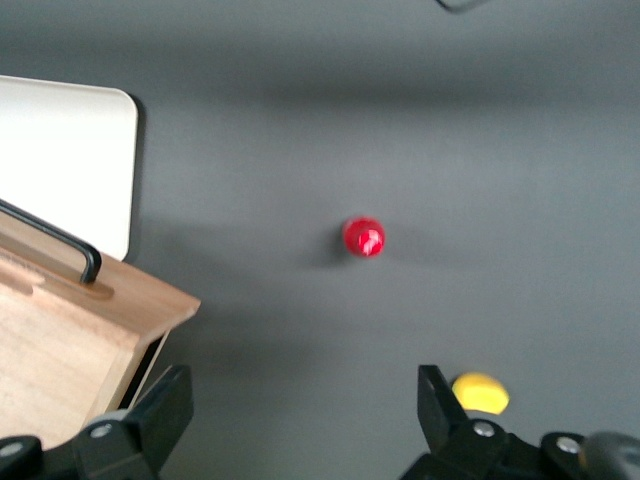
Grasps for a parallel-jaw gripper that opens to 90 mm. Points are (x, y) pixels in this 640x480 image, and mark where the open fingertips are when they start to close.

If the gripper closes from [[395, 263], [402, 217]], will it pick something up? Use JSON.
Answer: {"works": false, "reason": "misses"}

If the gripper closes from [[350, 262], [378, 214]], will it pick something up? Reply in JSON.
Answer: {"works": true}

